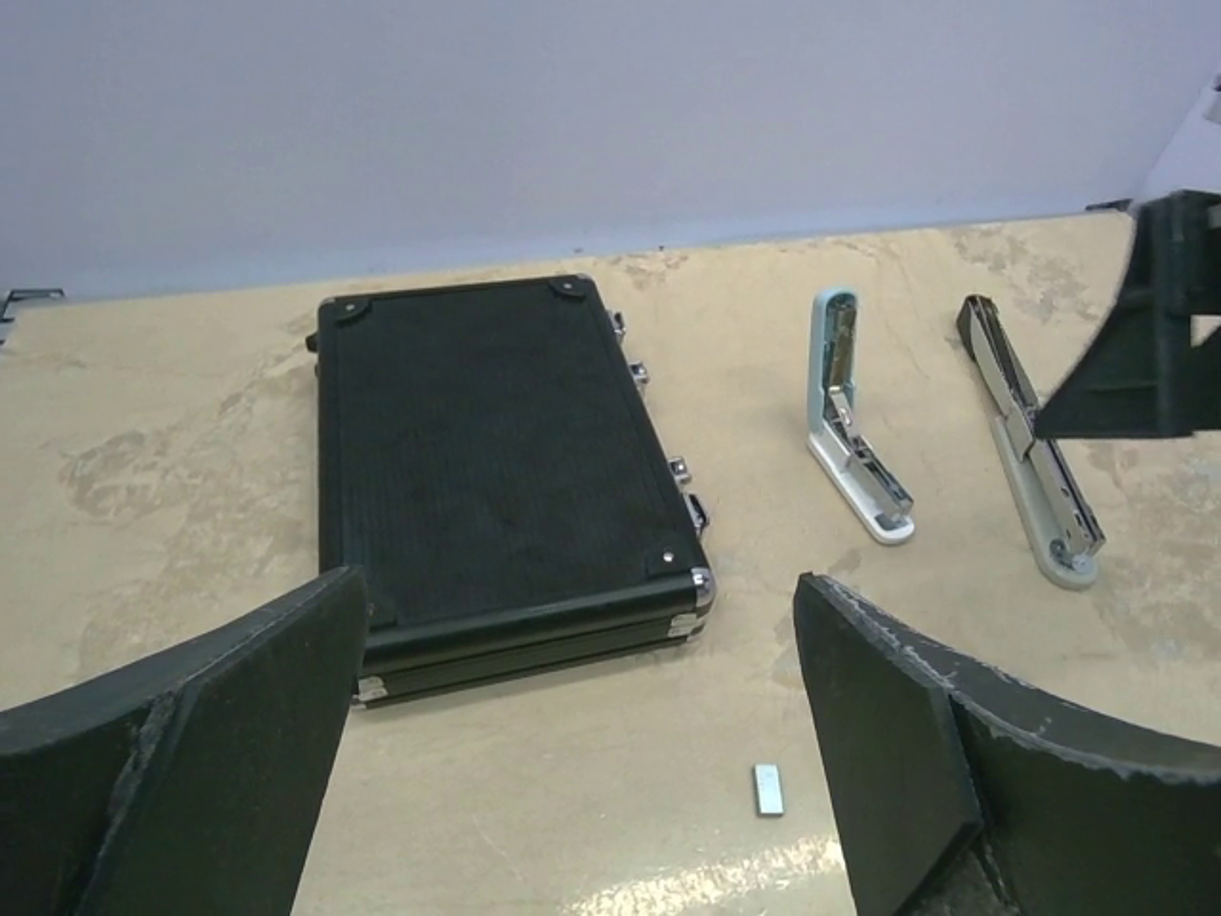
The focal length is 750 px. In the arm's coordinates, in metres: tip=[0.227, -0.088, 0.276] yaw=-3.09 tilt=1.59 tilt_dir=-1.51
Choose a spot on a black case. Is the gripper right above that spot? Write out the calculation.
Black case: pixel (516, 514)
Going straight down, the gripper lands at: (573, 906)
Error right in the picture ~ -0.040 m
Error up in the picture ~ 0.180 m
Picture right, in the arm's axes = (cos(yaw), sin(yaw)) = (cos(-3.09), sin(-3.09)) = (-0.999, -0.052)
Picture up, in the arm's axes = (-sin(yaw), cos(yaw)) = (0.052, -0.999)
Move = error right * picture right + error up * picture up = -0.040 * (-0.999, -0.052) + 0.180 * (0.052, -0.999) = (0.049, -0.178) m
Target = tip + move = (0.227, -0.088) + (0.049, -0.178) = (0.276, -0.266) m
Distance to move = sqrt(0.049**2 + (-0.178)**2) = 0.185 m
Lined up (within 0.02 m)? 0.185 >= 0.02, so no
